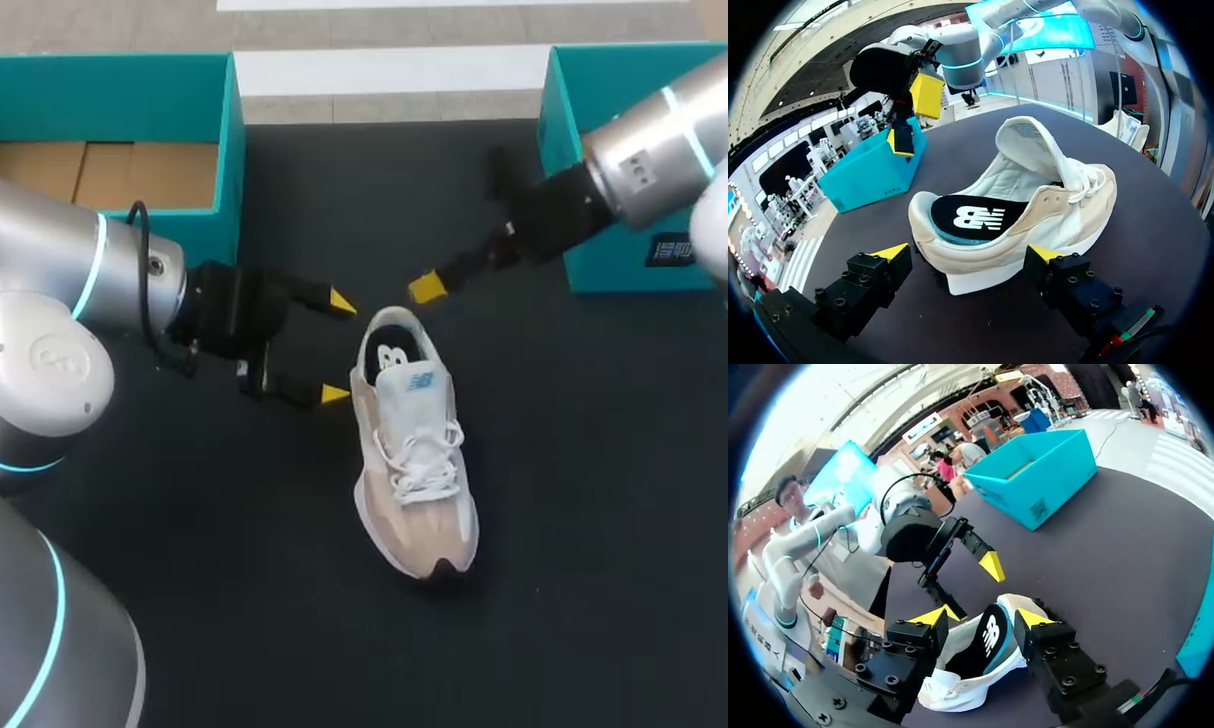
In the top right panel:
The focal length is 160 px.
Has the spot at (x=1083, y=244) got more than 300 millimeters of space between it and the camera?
No

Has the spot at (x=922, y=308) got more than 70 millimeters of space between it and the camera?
Yes

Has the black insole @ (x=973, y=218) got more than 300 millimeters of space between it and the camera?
No

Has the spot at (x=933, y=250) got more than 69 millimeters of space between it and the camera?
Yes

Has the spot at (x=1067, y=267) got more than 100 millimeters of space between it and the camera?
No

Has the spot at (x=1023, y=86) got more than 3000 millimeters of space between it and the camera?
Yes

